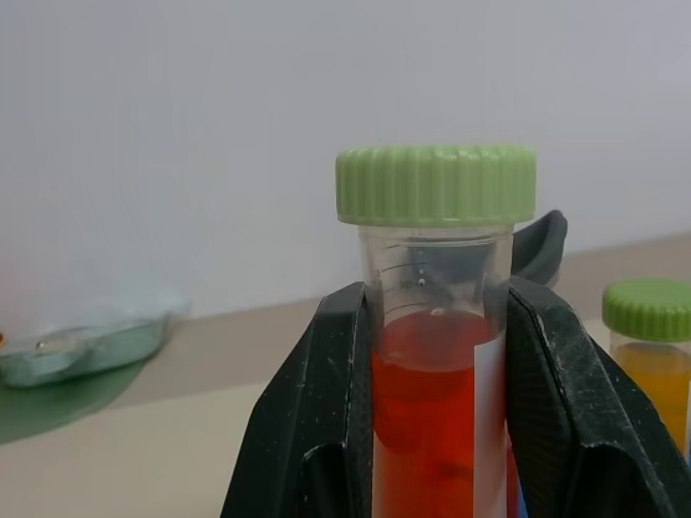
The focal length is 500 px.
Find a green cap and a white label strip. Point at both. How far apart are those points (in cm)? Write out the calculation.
Green cap: pixel (452, 184), depth ≈ 6.8 cm
White label strip: pixel (491, 384), depth ≈ 8.1 cm
Gap in the image plane ≈ 3.2 cm
Depth gap = 8.1 − 6.8 = 1.3 cm
Total distance = √(gap in the image plane² + depth gap²) = √(3.2² + 1.3²) = 3.5 cm
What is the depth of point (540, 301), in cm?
7.9
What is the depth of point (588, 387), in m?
0.062
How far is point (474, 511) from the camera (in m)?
0.084
